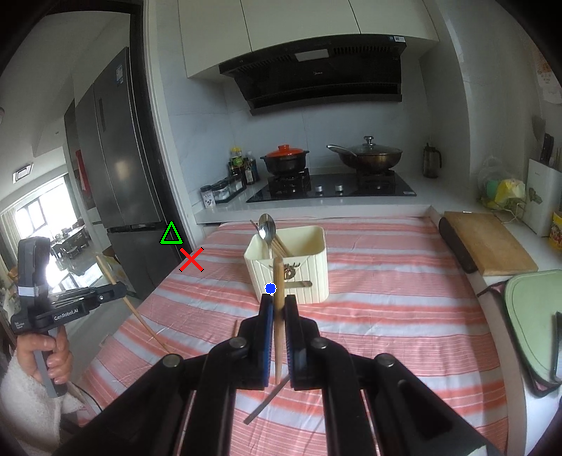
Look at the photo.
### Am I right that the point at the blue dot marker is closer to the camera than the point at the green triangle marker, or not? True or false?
True.

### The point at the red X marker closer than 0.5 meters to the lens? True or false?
False.

